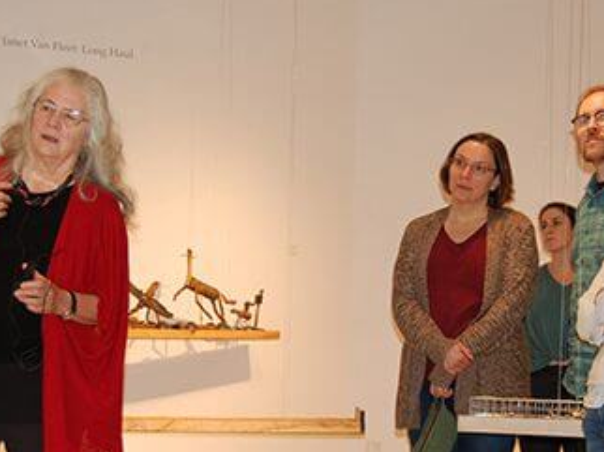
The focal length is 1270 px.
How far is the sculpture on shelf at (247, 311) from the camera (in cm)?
621.1
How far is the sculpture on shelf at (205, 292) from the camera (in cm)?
605.9
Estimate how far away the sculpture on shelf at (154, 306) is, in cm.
589.1
